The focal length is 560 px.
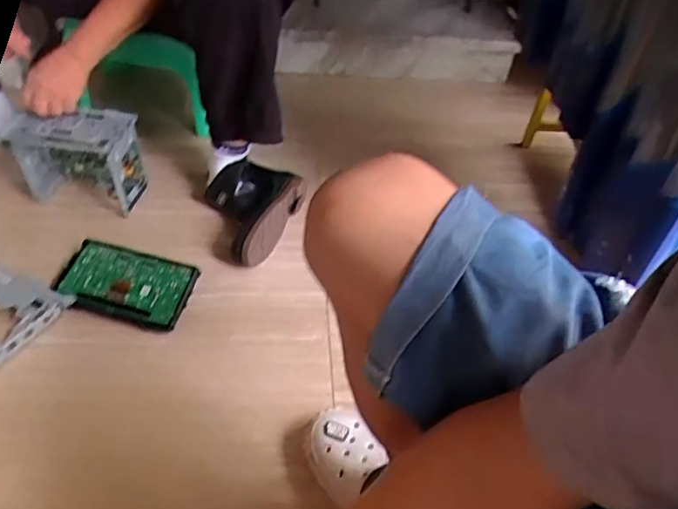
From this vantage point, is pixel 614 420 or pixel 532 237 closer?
pixel 614 420

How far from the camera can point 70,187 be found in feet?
3.305

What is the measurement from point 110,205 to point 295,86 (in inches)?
21.28

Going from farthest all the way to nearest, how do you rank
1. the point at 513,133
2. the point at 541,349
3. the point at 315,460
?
1. the point at 513,133
2. the point at 315,460
3. the point at 541,349

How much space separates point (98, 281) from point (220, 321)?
0.200m

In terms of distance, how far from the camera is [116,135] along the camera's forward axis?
886 mm

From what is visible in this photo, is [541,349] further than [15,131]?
No

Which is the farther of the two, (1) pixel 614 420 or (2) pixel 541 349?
(2) pixel 541 349

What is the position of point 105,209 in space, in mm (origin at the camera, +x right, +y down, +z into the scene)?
(-417, -80, 988)

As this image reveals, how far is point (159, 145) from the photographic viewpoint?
119.0 cm

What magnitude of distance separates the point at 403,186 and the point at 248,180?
2.123 feet

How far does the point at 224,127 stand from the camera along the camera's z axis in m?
0.881

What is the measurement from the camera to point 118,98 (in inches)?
48.86

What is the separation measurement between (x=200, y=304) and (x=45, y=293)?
8.89 inches

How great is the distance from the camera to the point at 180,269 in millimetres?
879

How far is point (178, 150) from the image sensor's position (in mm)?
1146

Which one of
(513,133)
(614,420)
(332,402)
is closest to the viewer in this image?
(614,420)

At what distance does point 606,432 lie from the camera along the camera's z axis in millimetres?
250

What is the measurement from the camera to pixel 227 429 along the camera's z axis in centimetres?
75.0

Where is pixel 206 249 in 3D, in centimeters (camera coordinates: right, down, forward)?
(-22.6, -0.8, 94.4)

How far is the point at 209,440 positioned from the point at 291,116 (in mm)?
888

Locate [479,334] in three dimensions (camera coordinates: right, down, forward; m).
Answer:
(0.090, 0.051, 0.356)

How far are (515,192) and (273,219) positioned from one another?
1.751 feet
